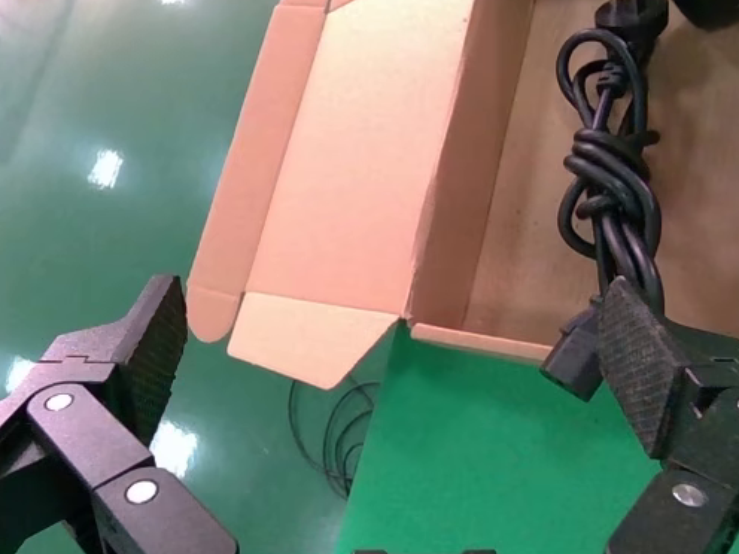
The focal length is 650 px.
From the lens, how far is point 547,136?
36.9 cm

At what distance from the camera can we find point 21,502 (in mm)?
100

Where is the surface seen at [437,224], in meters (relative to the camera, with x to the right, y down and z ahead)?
(0.036, -0.028, 0.348)

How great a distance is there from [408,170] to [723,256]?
0.16m

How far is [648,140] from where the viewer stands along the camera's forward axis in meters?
0.31

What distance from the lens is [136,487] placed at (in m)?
0.09

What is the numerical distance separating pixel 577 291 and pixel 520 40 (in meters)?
0.16

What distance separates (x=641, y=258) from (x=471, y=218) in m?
0.11

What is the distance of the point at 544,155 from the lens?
36.7 cm

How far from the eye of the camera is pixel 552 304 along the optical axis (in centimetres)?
34.3

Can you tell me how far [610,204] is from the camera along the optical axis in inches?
11.48

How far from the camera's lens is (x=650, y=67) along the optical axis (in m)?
0.34

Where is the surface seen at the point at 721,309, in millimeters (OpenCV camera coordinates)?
(159, 14, 296)

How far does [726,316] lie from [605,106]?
0.12 metres

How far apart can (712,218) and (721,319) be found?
0.160 ft

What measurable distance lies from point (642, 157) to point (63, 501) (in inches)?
12.31

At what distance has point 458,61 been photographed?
1.176 ft

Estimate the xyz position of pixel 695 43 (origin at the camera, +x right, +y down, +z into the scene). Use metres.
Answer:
(0.167, -0.120, 0.332)
